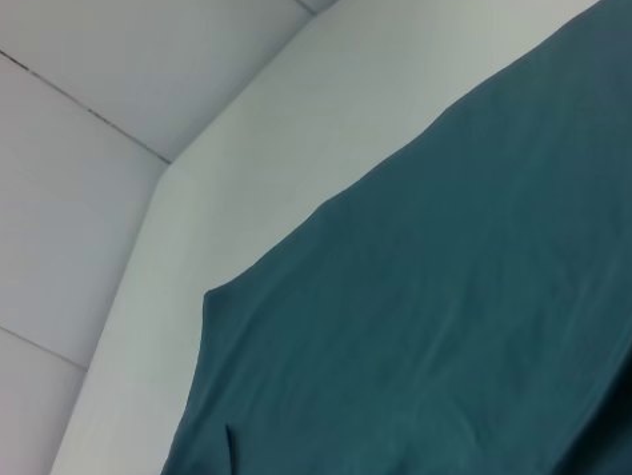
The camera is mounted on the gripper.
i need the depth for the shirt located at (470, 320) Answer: 18.1 inches
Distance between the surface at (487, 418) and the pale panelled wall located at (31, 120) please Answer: 37.0 inches
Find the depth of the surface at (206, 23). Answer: 42.8 inches
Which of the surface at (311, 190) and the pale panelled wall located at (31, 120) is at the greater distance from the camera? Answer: the pale panelled wall located at (31, 120)
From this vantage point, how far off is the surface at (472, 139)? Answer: 22.3 inches
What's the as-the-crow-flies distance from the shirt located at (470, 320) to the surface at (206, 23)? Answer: 29.4 inches
